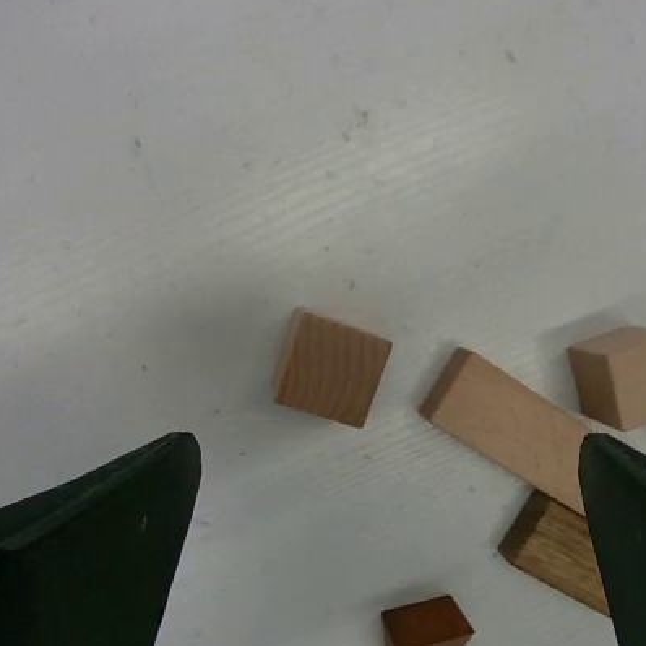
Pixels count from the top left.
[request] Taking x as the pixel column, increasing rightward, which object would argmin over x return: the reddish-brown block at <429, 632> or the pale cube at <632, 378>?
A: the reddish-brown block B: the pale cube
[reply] A
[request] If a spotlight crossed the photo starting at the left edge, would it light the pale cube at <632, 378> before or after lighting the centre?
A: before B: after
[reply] B
